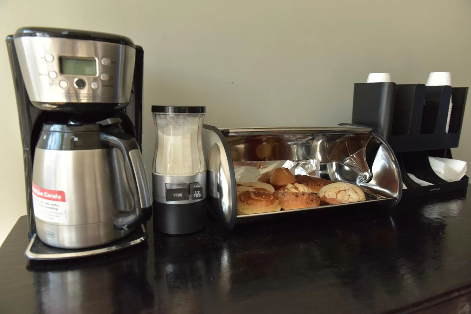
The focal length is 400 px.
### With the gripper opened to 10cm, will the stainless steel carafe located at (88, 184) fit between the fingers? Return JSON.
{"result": false}

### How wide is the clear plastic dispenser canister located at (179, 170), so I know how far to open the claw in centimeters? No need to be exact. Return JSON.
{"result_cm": 9}

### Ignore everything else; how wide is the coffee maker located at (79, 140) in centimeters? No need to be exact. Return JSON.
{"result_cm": 18}

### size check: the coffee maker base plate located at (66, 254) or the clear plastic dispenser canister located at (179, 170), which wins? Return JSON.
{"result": "clear plastic dispenser canister"}

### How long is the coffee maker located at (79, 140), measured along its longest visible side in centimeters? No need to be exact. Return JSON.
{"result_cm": 33}

